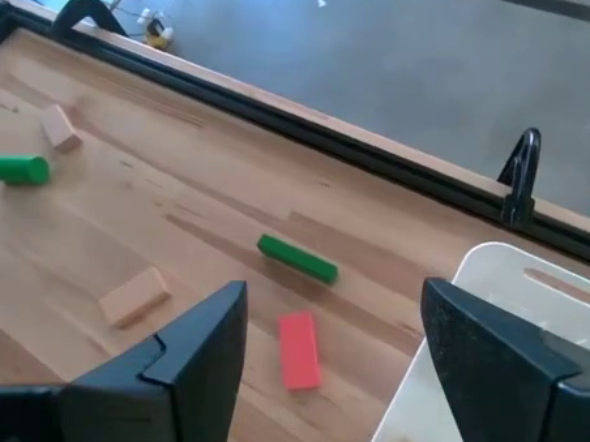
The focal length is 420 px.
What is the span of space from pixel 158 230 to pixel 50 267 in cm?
12.3

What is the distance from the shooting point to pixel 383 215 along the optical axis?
0.410 metres

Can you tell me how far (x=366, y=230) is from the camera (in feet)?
1.337

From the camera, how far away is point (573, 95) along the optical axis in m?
1.417

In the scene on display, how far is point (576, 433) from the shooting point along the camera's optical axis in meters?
0.055

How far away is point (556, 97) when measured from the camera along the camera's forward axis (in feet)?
4.672

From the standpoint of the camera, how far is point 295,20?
5.807 ft

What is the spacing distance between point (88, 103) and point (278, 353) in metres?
0.397

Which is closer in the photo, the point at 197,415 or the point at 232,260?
the point at 197,415

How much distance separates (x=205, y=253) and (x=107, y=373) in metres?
0.370

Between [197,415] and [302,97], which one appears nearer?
[197,415]

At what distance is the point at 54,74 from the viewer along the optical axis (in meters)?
0.569

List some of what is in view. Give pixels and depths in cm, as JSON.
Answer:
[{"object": "green bar", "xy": [298, 261], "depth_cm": 38.1}, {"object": "red bar", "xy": [298, 350], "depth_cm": 36.0}, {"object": "white tray", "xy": [565, 316], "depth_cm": 32.2}]

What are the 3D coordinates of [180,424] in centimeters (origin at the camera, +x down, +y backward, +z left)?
(3.0, -6.2, 1.7)

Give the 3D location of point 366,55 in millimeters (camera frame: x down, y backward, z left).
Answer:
(-638, -1630, -274)

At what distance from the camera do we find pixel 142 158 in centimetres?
48.7

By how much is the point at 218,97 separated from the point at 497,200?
32.1 centimetres

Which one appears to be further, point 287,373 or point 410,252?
point 410,252
